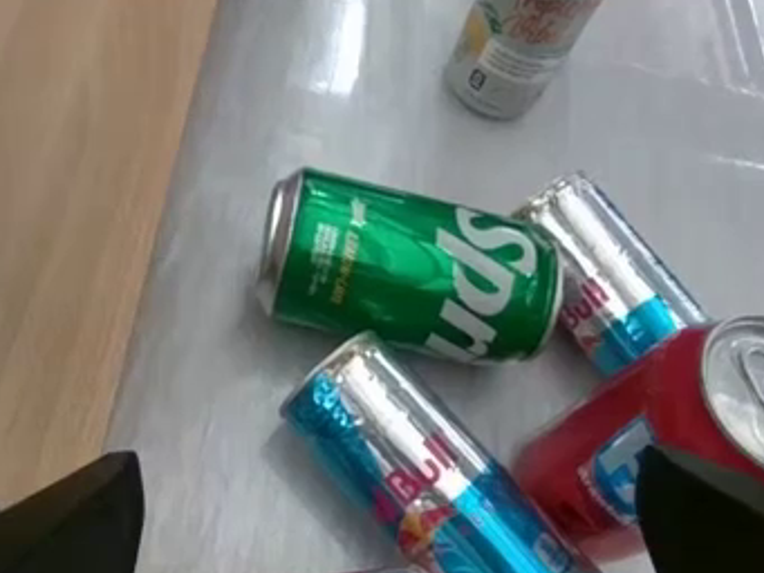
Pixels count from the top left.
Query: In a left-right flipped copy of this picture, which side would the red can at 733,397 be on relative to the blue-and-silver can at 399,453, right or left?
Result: Left
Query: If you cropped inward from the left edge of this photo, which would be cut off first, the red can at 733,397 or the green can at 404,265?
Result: The green can
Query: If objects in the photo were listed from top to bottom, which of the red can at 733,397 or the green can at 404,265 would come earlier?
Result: The green can
